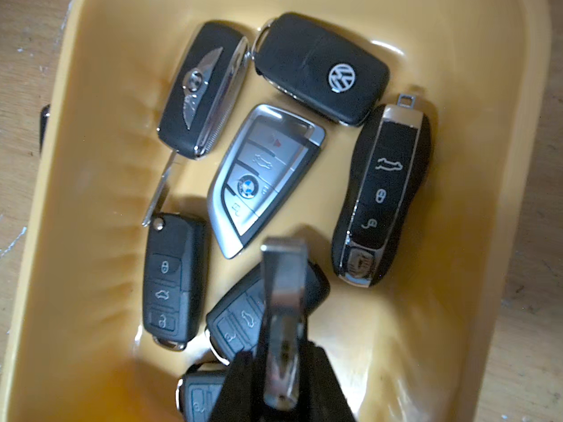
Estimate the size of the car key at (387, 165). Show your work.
True size: about 8.4 cm
Edges: (353, 284), (408, 95)
Size in pixels = sqrt((408 - 353)^2 + (284 - 95)^2) = 197 px
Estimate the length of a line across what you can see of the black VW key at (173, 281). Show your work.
True size: about 3.3 cm
Edges: (143, 279), (204, 284)
Size in pixels = sqrt((204 - 143)^2 + (284 - 279)^2) = 61 px
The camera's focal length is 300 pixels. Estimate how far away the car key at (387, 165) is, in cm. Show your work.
Depth = focal length * true size / size in pixels = 300 * 8.4 / 197 = 12.8 cm
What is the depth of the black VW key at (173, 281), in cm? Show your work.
Depth = focal length * true size / size in pixels = 300 * 3.3 / 61 = 16.2 cm
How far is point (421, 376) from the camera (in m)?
0.110
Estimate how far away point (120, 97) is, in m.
0.144
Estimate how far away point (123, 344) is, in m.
0.175
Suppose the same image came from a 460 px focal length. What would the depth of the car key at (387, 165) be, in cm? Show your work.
Depth = focal length * true size / size in pixels = 460 * 8.4 / 197 = 19.6 cm
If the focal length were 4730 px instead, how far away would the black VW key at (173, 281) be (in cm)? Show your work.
Depth = focal length * true size / size in pixels = 4730 * 3.3 / 61 = 255.9 cm
